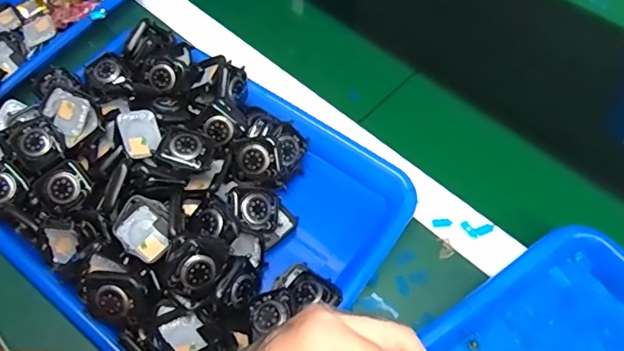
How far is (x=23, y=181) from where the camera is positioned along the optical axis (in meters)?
0.384

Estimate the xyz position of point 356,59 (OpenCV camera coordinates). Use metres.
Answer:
(0.083, -0.222, 0.952)

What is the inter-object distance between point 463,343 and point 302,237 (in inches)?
5.55

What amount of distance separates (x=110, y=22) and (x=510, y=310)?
0.490 m

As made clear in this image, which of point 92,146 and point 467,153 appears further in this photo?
point 467,153

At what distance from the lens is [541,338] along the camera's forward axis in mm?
382

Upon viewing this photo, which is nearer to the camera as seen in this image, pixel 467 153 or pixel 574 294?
pixel 574 294

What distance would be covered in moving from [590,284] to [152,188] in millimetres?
337

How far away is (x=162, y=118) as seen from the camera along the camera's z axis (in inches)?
15.67

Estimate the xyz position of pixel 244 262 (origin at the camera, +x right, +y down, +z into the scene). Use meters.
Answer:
(-0.051, 0.064, 0.366)

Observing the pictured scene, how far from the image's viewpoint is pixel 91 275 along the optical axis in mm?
337

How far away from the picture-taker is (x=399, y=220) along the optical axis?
400mm

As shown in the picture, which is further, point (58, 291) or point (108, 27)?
point (108, 27)

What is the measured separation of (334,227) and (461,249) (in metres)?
0.102

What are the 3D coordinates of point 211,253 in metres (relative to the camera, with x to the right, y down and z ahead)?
(-0.072, 0.055, 0.350)

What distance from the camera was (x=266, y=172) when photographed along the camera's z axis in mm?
405

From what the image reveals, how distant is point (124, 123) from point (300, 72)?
2.073 feet

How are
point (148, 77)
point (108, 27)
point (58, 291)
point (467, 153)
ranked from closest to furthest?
point (58, 291) → point (148, 77) → point (108, 27) → point (467, 153)

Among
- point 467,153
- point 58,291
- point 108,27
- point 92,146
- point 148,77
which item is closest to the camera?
point 58,291

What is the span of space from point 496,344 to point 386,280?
86mm

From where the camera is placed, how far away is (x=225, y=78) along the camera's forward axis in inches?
16.54

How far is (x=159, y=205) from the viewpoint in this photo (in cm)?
37.7

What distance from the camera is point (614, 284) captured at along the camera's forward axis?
0.404m
